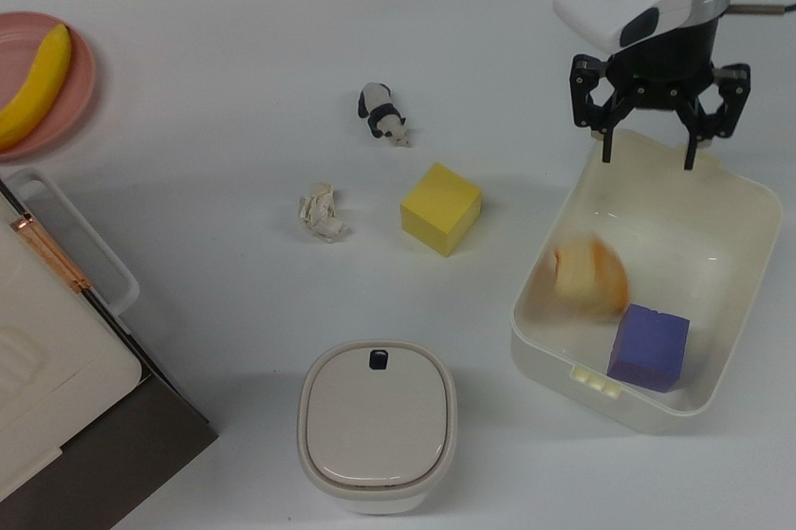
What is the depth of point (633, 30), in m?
0.573
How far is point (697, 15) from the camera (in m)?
0.587
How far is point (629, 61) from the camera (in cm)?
64.3
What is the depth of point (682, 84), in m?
0.671
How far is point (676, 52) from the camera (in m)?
0.618
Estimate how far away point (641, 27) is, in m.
0.575
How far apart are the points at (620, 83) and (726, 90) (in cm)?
8.3
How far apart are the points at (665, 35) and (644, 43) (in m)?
0.018
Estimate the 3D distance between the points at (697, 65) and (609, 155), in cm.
13.3
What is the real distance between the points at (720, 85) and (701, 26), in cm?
8.1
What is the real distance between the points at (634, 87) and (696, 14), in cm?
9.6
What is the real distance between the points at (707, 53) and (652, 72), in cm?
4.3
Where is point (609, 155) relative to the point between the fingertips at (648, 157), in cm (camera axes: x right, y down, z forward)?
-3.6, -0.2, -0.9
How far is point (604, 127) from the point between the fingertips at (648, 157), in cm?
6.1
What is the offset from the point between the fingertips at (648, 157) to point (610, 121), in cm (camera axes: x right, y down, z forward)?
-4.1, -2.7, -4.0
